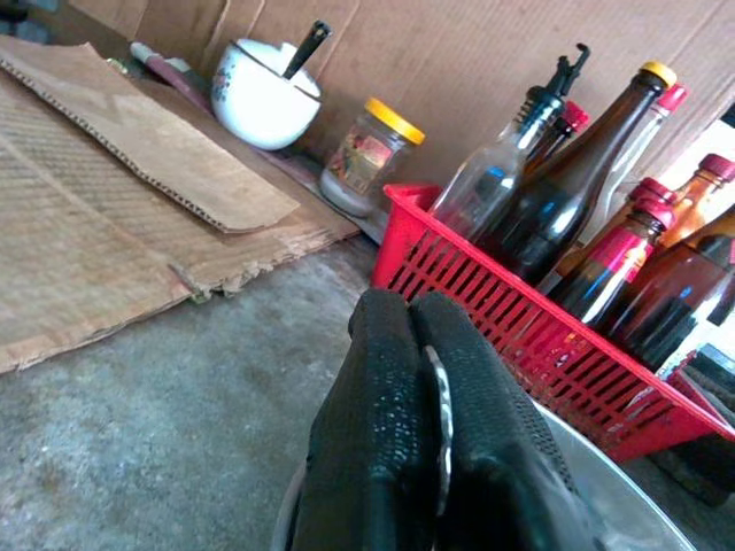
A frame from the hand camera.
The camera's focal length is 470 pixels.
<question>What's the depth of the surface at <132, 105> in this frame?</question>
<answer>Roughly 38 cm.</answer>
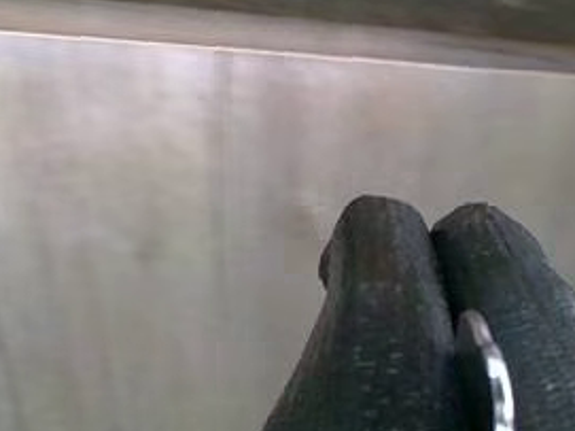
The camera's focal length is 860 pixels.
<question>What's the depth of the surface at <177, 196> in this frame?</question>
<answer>Roughly 48 cm.</answer>
